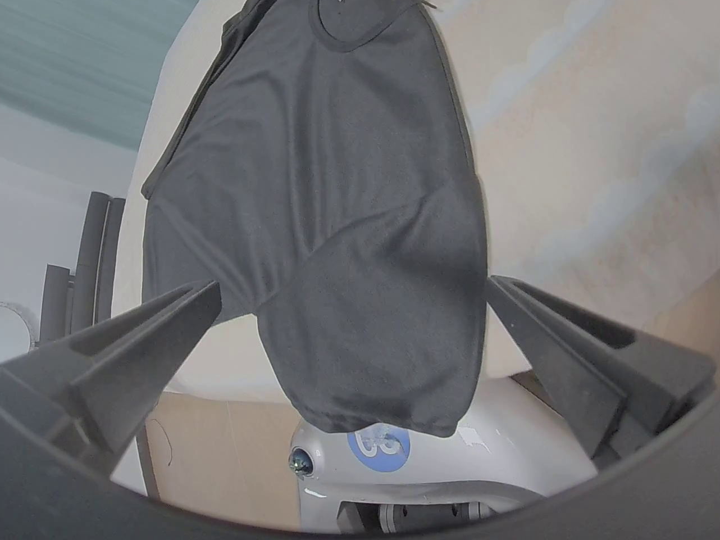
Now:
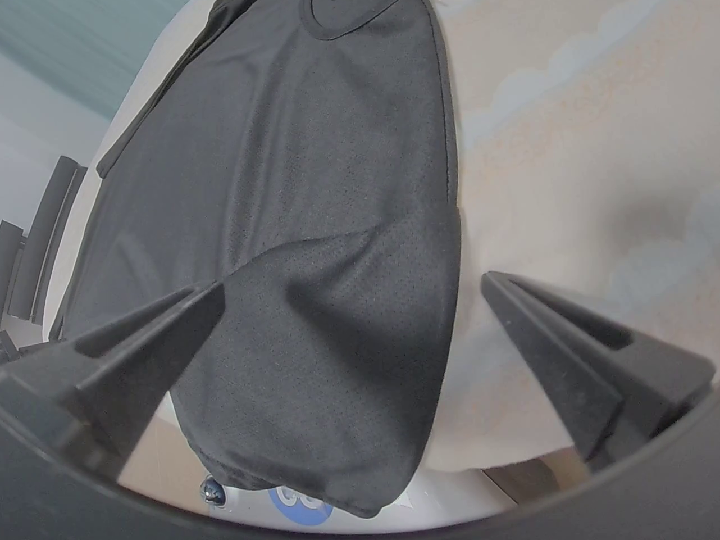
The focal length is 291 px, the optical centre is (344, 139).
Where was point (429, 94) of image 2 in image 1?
[440, 92]
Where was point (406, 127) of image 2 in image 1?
[427, 120]
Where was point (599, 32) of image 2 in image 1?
[565, 23]
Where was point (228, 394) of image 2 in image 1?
[326, 350]
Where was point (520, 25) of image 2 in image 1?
[502, 24]
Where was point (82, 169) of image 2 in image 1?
[116, 200]
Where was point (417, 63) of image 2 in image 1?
[426, 67]
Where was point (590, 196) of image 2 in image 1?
[565, 153]
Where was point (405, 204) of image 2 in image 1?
[436, 178]
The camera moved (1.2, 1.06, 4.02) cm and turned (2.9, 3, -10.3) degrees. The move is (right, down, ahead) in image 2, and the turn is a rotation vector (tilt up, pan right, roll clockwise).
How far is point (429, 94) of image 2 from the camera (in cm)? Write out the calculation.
Match in image 1: (440, 92)
Lens distortion: small
Corrected for the turn = (440, 92) rotated by (-2.9, -3, 10.3) degrees = (428, 124)
Disparity in y = 124 − 94 = 30 px
Pixels from centre = 124 − 139 = -15 px
Depth = (focal length × move down − pixels from centre × move ahead) / disparity = (291 × 1.06 − (-15) × 4.02) / 30 = (308.46 − (-60.3)) / 30 = 368.76 / 30 = 12.3 cm
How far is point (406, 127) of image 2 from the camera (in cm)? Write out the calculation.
Match in image 1: (427, 120)
Lens distortion: small
Corrected for the turn = (427, 120) rotated by (-2.9, -3, 10.3) degrees = (411, 148)
Disparity in y = 148 − 127 = 21 px
Pixels from centre = 148 − 139 = 9 px
Depth = (focal length × move down − pixels from centre × move ahead) / disparity = (291 × 1.06 − 9 × 4.02) / 21 = (308.46 − 36.18) / 21 = 272.28 / 21 = 13.0 cm
